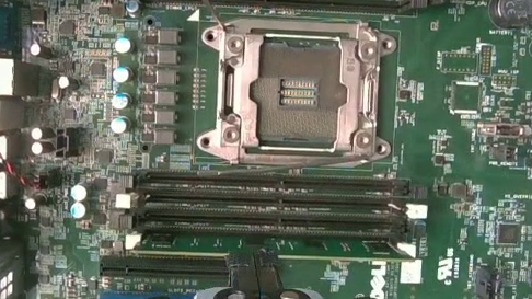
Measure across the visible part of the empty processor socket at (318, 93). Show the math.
True size ~ 8.3 cm
Edge pixels: (219, 90), (376, 96)
Size in the image = sqrt((376 - 219)**2 + (96 - 90)**2) = 157 px
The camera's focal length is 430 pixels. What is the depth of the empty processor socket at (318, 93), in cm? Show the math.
Distance = focal length * true size / size in the image = 430 * 8.3 / 157 = 22.7 cm
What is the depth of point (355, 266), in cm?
23.5
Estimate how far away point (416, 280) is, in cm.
23.6
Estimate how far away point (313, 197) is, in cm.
23.0
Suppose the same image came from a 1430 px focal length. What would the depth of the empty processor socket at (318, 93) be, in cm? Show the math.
Distance = focal length * true size / size in the image = 1430 * 8.3 / 157 = 75.6 cm
